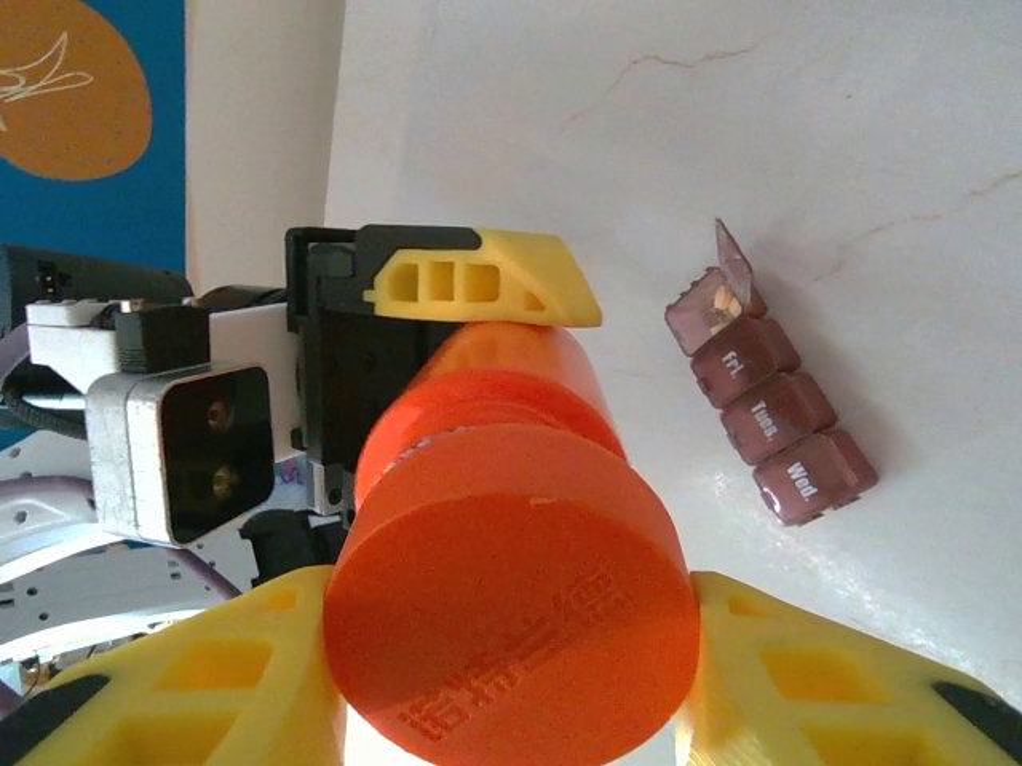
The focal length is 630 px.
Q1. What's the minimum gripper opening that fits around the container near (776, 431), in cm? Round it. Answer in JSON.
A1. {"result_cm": 3}

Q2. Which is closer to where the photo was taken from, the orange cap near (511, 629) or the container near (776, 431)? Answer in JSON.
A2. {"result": "orange cap"}

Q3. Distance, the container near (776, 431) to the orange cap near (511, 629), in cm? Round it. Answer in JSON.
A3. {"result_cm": 22}

